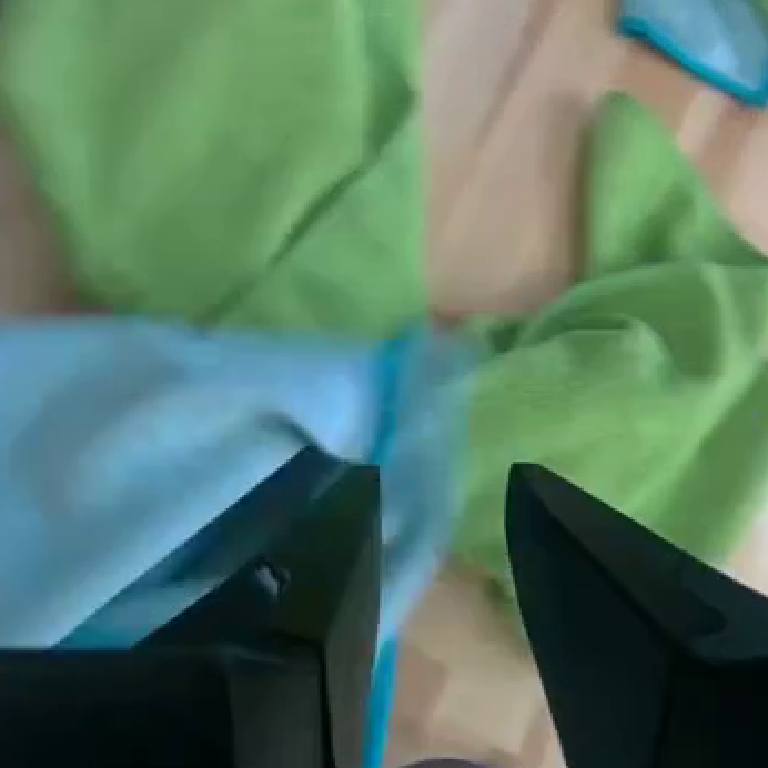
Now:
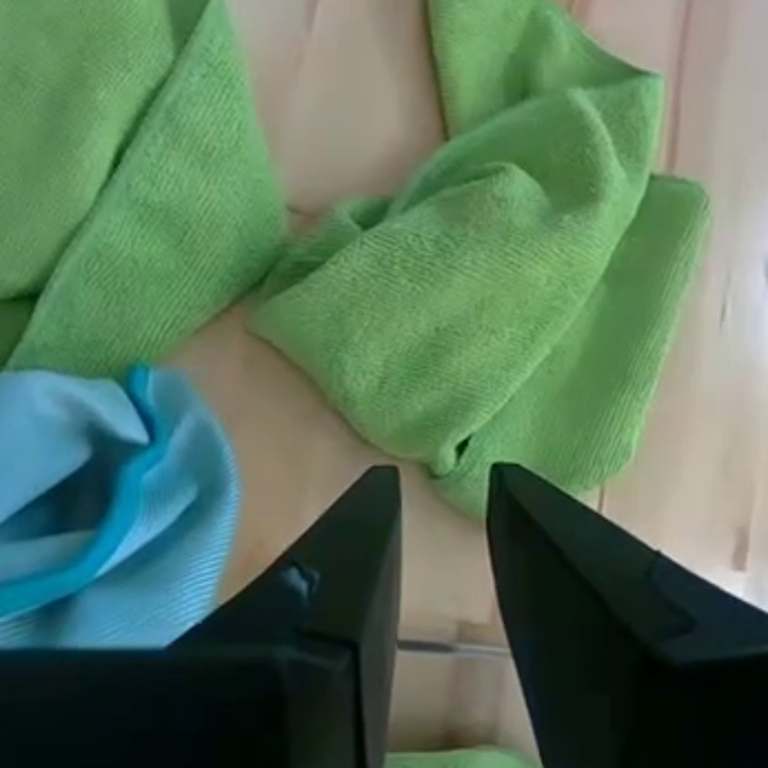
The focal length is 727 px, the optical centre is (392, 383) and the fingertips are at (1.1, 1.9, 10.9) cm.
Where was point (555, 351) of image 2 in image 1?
[644, 502]
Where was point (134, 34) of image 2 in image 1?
[337, 132]
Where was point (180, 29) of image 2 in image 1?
[377, 134]
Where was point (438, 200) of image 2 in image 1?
[570, 339]
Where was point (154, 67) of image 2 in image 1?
[345, 163]
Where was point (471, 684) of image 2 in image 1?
out of view
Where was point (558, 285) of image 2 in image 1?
[661, 443]
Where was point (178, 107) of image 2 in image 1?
[358, 201]
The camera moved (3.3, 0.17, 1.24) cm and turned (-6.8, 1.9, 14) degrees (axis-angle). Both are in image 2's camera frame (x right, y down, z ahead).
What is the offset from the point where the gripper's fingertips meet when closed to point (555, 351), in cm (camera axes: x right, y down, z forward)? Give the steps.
In image 1: (644, 502)
Lens distortion: small
Corrected for the turn = (644, 502) rotated by (6.8, -1.9, -14) degrees = (626, 355)
Disparity in x = 626 - 555 = 71 px
Pixels from centre = 626 - 392 = 234 px
Depth = (focal length * move right - pixels from centre * move ahead) / disparity = (727 * 3.3 - 234 * 1.24) / 71 = (2399.1 - 290.16) / 71 = 2108.94 / 71 = 29.7 cm
Right of the camera = (x - centre x) * depth / focal length = (555 - 392) * 29.7 / 727 = 6.7 cm
Down from the camera = (y - centre y) * depth / focal length = (351 - 383) * 29.7 / 727 = -1.3 cm
From the fingertips = (right, down, depth) - fingertips = (6.7, -1.3, 29.7) - (1.1, 1.9, 10.9) = (5.6, -3.2, 18.8) cm
Between the fingers? no
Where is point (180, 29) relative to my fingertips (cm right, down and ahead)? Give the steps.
In image 1: (377, 134)
Lens distortion: small
Corrected for the turn = (377, 134) rotated by (6.8, -1.9, -14) degrees = (278, 48)
Disparity in x = 278 - 180 = 98 px
Pixels from centre = 278 - 392 = -114 px
Depth = (focal length * move right - pixels from centre * move ahead) / disparity = (727 * 3.3 - (-114) * 1.24) / 98 = (2399.1 - (-141.36)) / 98 = 2540.46 / 98 = 25.9 cm
Right of the camera = (x - centre x) * depth / focal length = (180 - 392) * 25.9 / 727 = -7.6 cm
Down from the camera = (y - centre y) * depth / focal length = (29 - 383) * 25.9 / 727 = -12.6 cm
From the fingertips = (right, down, depth) - fingertips = (-7.6, -12.6, 25.9) - (1.1, 1.9, 10.9) = (-8.7, -14.5, 15.0) cm
Between the fingers? no
